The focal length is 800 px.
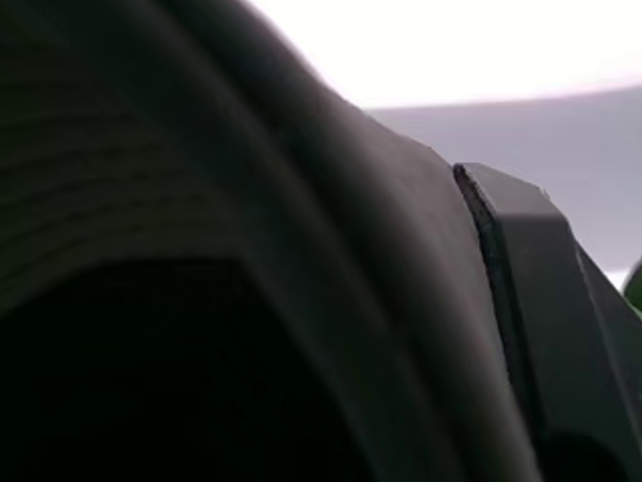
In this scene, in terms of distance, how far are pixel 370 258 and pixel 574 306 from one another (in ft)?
0.07

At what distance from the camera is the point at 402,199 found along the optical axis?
71 mm

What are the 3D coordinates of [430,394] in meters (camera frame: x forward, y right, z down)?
(0.067, 0.009, 0.013)

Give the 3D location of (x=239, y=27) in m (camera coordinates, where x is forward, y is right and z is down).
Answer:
(0.076, -0.008, -0.021)

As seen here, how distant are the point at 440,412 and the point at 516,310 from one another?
0.045 ft

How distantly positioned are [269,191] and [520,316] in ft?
0.09

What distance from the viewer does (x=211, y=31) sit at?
0.07 metres

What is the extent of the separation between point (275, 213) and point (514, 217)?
26mm

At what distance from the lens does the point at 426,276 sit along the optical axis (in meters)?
0.07

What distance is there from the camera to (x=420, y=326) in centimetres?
6.8

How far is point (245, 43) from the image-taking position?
7.5 centimetres

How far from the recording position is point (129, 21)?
7.5 cm

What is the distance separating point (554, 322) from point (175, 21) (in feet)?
0.15

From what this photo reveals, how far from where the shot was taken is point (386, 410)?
0.225 feet

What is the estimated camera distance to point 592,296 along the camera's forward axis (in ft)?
0.25

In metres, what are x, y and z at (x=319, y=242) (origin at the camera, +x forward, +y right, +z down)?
(0.070, 0.000, 0.000)

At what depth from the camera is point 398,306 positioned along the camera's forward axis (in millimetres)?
68
